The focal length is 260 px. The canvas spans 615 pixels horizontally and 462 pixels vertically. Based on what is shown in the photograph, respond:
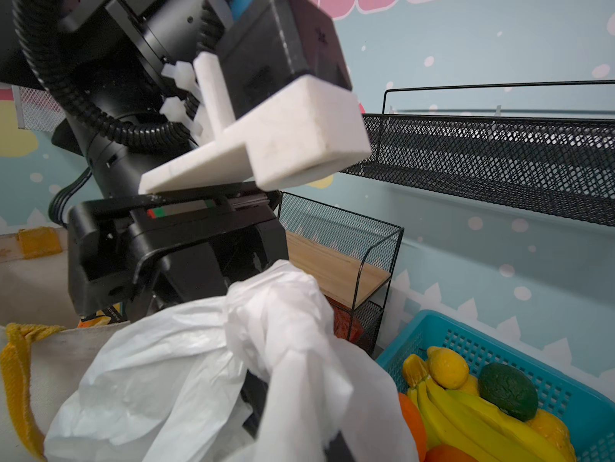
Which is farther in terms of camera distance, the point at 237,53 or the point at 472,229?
the point at 472,229

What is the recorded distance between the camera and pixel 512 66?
0.398 meters

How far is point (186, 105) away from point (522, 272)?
20.29 inches

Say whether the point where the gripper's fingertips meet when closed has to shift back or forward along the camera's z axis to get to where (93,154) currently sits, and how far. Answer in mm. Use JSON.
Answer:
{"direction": "forward", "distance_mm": 34}

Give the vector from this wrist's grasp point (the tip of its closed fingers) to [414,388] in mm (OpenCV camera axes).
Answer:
(153, 160, 280)

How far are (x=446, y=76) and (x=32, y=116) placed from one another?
0.721 m

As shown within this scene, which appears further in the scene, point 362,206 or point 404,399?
point 362,206

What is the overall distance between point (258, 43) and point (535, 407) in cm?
51.4

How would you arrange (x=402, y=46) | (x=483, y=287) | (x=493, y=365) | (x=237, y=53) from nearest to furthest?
(x=237, y=53)
(x=493, y=365)
(x=483, y=287)
(x=402, y=46)

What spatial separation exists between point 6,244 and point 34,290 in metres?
0.060

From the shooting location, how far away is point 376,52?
1.742 ft

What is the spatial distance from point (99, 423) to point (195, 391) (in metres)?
0.033

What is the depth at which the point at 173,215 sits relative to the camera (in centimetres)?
10.6

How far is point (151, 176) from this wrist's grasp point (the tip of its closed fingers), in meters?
0.090

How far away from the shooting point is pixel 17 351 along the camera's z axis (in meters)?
0.174

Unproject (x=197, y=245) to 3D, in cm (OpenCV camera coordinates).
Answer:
(-4.6, 0.6, 10.6)

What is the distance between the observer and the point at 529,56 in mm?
384

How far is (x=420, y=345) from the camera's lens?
479 mm

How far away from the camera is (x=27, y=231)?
31.0 cm

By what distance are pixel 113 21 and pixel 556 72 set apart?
1.719ft

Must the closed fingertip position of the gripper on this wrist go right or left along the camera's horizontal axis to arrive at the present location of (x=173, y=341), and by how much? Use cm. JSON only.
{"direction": "left", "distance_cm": 3.8}

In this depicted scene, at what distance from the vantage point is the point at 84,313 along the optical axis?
104mm

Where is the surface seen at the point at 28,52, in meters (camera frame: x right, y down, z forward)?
(-0.098, -0.058, 0.085)

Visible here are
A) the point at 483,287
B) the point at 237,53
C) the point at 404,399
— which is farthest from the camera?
the point at 483,287

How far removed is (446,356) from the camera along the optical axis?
1.374ft

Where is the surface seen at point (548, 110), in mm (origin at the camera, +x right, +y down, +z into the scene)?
(349, -164, 379)
